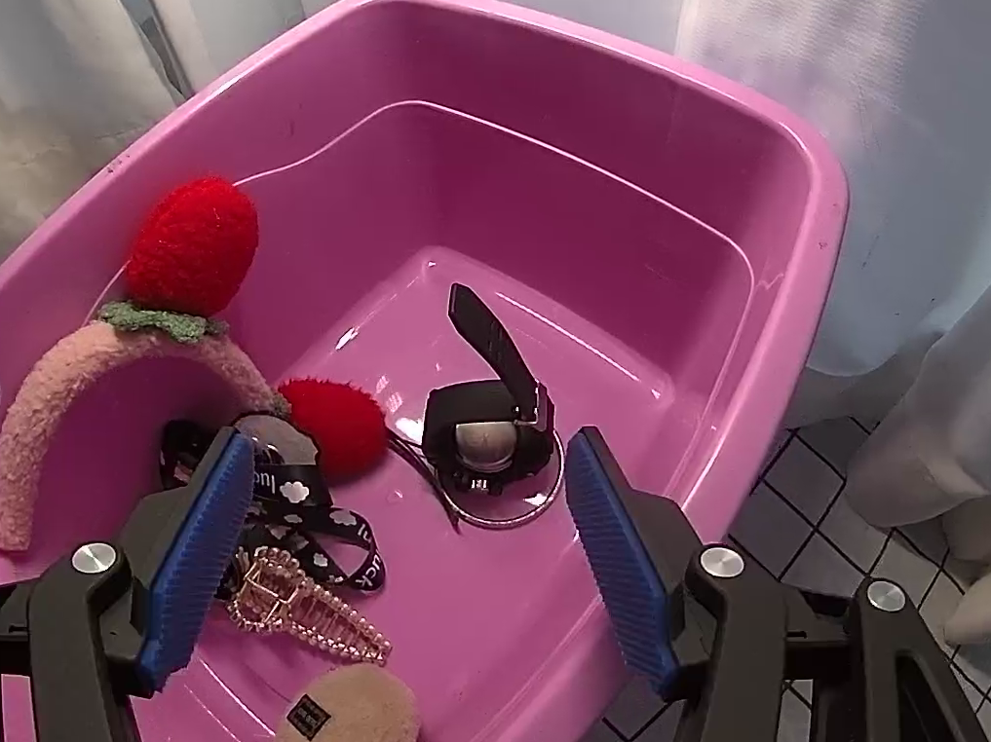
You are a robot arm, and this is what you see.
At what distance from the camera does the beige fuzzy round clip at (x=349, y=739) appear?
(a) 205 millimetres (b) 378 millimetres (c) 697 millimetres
(a)
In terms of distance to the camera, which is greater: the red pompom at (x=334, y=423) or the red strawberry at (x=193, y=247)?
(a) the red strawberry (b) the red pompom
(b)
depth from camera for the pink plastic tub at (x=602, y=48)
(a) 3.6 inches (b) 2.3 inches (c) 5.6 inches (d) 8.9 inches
(d)
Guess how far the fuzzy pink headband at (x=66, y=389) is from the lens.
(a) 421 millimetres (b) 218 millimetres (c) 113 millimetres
(b)
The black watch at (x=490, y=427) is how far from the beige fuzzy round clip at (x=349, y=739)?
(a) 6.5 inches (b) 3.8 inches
(a)
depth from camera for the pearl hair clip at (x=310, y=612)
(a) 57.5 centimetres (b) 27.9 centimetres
(b)
